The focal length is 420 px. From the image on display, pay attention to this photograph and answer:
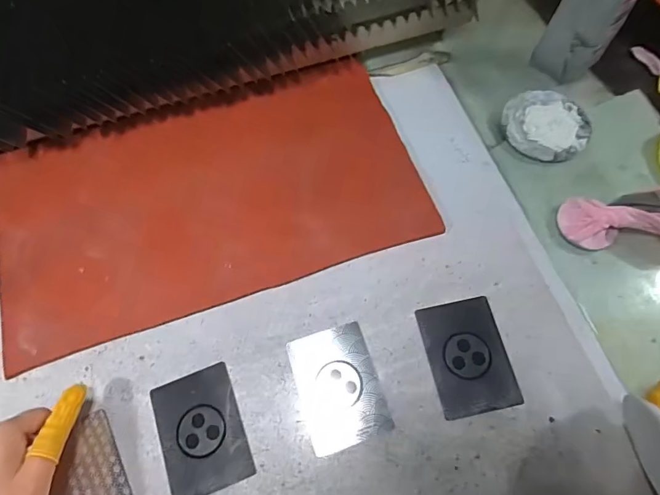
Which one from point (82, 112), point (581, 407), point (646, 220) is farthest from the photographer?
point (82, 112)

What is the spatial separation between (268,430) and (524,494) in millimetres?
190

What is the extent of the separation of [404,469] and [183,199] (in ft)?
0.962

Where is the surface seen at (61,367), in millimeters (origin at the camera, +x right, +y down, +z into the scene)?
(-220, 98, 346)

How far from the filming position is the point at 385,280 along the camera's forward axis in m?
0.367

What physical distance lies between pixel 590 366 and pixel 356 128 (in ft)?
0.954

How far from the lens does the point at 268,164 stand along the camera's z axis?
0.404 meters

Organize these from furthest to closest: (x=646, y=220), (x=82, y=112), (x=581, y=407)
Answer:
(x=82, y=112) → (x=646, y=220) → (x=581, y=407)

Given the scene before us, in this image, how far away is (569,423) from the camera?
31.6 centimetres

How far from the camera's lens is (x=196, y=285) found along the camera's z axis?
36.5 centimetres

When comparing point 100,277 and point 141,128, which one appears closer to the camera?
point 100,277

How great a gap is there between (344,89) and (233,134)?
0.124 m

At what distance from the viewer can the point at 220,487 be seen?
0.309 meters

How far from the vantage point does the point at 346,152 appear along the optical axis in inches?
16.28

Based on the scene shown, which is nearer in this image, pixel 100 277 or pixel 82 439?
pixel 82 439

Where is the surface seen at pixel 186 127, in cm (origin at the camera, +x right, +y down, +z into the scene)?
(-14.4, -12.1, 42.6)

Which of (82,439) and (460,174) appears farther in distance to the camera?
(460,174)

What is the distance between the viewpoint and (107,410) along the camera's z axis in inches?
13.07

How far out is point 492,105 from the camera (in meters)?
0.442

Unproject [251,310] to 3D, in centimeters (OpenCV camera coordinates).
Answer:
(-6.7, 5.4, 35.9)

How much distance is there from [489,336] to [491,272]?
5.6 centimetres

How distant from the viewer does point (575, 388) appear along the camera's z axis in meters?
0.327

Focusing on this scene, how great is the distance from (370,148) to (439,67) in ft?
0.447
